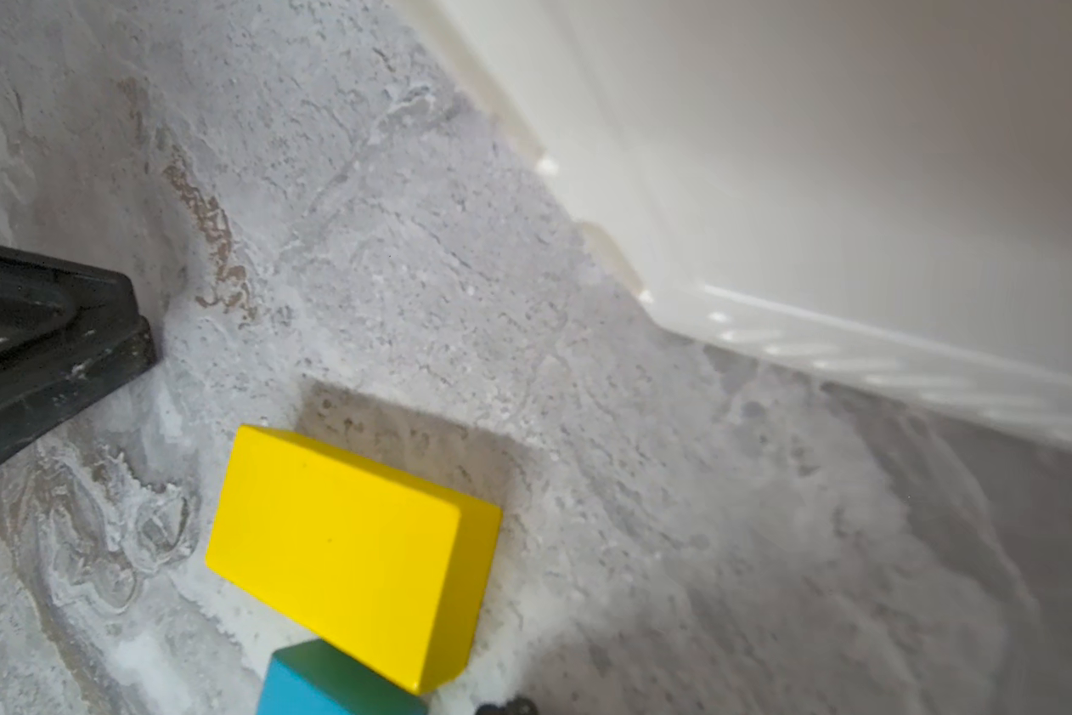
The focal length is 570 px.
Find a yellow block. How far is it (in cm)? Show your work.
Location: (346, 540)
Edges: (319, 636), (381, 465)
Size in the image = √((381 - 319)² + (636 - 465)²) = 182 px
Actual size ≈ 3.1 cm
Depth = focal length · actual size / size in the image = 570 · 3.1 / 182 = 9.7 cm
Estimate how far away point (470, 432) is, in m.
0.11
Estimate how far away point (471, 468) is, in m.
0.11
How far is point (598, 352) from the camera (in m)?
0.10
